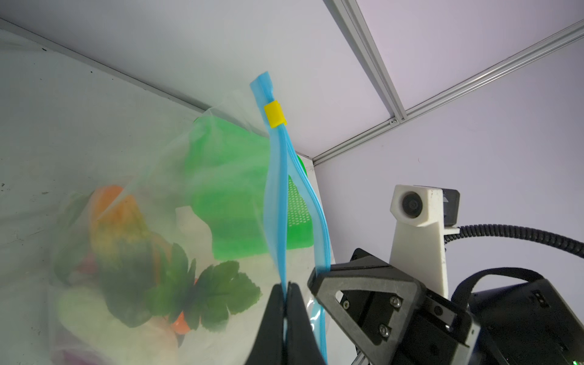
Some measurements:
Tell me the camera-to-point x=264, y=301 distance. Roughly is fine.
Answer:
39 centimetres
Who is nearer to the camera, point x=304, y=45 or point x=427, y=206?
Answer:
Point x=427, y=206
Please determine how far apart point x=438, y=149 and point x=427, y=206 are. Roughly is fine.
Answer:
68 centimetres
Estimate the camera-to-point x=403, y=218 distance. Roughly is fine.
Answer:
19 centimetres
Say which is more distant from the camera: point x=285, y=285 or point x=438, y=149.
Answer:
Point x=438, y=149
